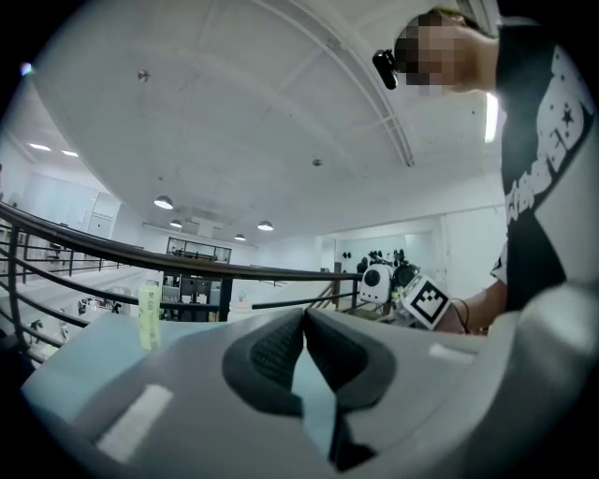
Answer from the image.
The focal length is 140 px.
Could you estimate how far the surface at (398, 152) is from the camera?
[A] 387 centimetres
[B] 241 centimetres
[B] 241 centimetres
If you measured from the camera, would the surface at (388, 208) or the surface at (346, 265) be closer?
[A] the surface at (388, 208)
[B] the surface at (346, 265)
[A] the surface at (388, 208)
What's the camera's distance to the surface at (375, 126)?
[A] 380 centimetres
[B] 213 centimetres
[C] 678 centimetres
[B] 213 centimetres
